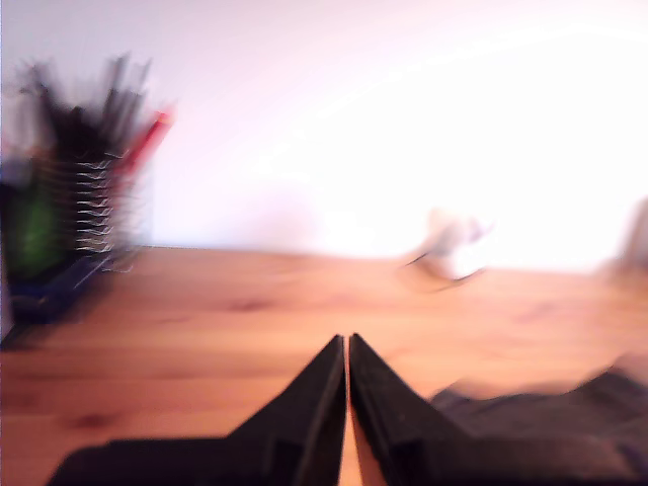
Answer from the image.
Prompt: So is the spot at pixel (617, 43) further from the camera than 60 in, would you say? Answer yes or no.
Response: no

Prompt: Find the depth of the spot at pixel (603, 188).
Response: approximately 89.6 cm

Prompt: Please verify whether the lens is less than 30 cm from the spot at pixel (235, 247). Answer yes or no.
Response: no

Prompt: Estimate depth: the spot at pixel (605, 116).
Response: approximately 83.7 cm

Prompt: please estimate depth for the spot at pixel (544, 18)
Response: approximately 75.0 cm

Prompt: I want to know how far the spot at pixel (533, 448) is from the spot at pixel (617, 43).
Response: approximately 94.4 cm

